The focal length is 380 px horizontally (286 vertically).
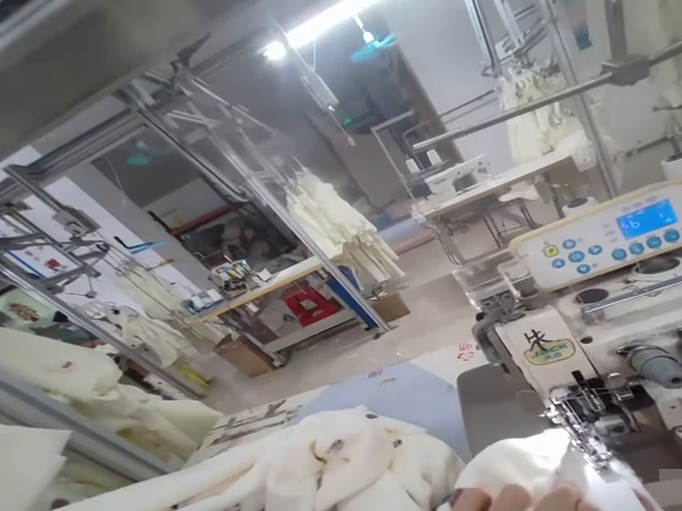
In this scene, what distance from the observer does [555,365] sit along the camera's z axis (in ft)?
0.734

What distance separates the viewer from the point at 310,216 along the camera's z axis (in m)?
2.894

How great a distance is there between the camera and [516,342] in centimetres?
23.3

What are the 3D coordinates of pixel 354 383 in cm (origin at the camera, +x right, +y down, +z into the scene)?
(2.4, 33.2, 70.3)

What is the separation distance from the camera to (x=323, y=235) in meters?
2.888

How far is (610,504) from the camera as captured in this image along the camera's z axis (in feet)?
0.587

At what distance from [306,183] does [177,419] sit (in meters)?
2.296

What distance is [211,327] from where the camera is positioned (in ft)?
11.257

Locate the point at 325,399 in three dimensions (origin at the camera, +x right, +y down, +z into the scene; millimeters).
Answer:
(-33, 372, 705)

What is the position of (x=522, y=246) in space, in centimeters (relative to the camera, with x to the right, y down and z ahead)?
(14.4, -1.1, 28.8)

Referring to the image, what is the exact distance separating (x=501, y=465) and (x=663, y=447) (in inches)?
4.76

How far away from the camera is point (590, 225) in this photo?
0.274 meters

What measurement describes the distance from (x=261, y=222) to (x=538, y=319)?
795.2cm

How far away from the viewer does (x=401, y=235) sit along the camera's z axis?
402.6 centimetres

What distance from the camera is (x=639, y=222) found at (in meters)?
0.263
